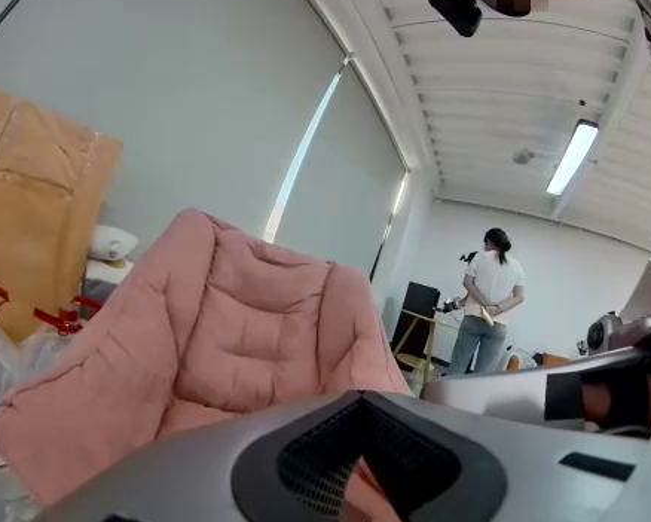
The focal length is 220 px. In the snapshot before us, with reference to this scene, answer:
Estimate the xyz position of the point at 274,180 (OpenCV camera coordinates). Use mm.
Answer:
(-313, -484, 1339)

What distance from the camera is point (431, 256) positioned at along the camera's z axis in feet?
10.659

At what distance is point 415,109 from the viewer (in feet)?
6.710

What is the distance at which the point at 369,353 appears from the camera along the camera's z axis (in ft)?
1.652

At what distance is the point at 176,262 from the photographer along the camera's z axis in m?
0.481

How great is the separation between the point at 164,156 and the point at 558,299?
4.289m

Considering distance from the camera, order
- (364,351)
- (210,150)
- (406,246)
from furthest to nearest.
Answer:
(406,246)
(210,150)
(364,351)

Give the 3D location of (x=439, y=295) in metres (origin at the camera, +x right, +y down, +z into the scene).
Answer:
(1.321, 0.387, 2.383)

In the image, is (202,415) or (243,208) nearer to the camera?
(202,415)

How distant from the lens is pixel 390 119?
2103 millimetres

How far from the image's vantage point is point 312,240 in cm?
172.3

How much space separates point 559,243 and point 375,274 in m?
2.926

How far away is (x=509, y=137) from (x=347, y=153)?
6.138ft

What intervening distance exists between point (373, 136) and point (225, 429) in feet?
7.997

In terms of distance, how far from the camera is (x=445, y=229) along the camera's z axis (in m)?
3.258

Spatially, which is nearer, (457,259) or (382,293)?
(382,293)

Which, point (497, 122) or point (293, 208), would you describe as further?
point (497, 122)

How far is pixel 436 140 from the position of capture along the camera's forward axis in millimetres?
2515

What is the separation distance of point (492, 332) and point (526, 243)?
7.790 feet

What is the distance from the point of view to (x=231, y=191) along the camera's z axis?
114.4 centimetres

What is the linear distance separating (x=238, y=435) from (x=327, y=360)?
537 millimetres

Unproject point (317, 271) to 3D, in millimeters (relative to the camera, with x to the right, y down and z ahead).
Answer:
(-27, 33, 723)

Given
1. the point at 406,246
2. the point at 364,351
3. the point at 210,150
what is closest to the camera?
the point at 364,351
